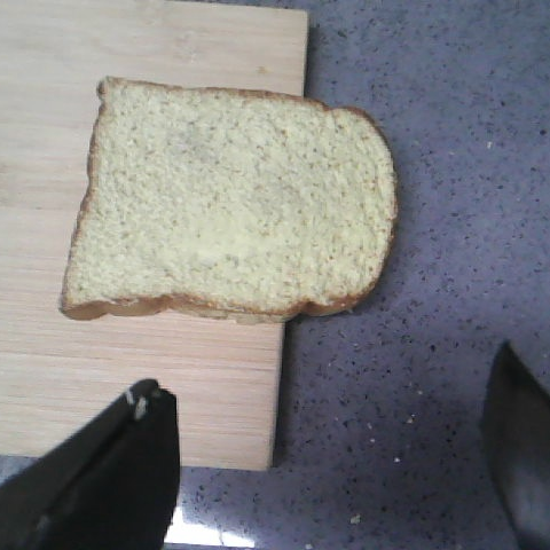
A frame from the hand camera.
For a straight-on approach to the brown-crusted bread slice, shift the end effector 1.5 inches to the left and 0.2 inches up.
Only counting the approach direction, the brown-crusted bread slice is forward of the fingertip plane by 6.0 inches.
